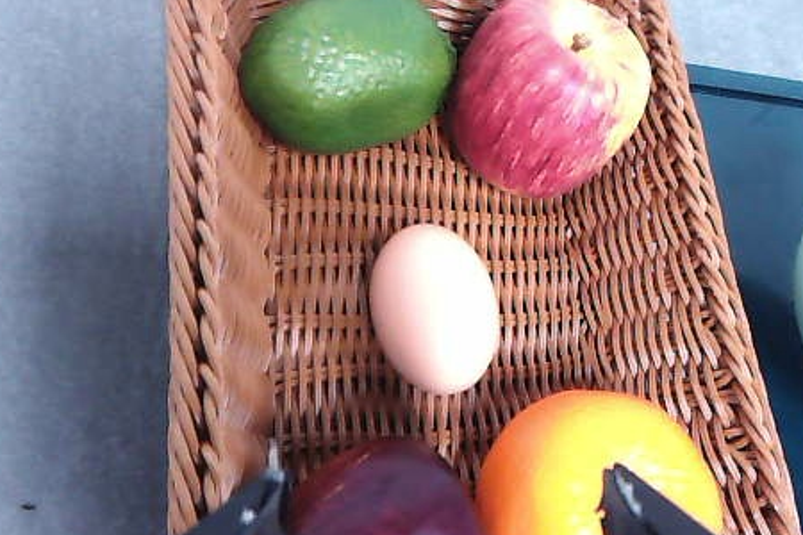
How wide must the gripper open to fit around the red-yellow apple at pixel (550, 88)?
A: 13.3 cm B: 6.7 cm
B
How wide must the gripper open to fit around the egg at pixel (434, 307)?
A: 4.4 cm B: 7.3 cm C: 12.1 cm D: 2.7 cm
A
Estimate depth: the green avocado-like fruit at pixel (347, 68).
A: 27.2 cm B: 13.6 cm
A
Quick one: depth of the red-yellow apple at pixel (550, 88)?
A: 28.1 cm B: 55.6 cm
A
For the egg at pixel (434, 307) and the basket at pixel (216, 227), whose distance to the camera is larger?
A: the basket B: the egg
B
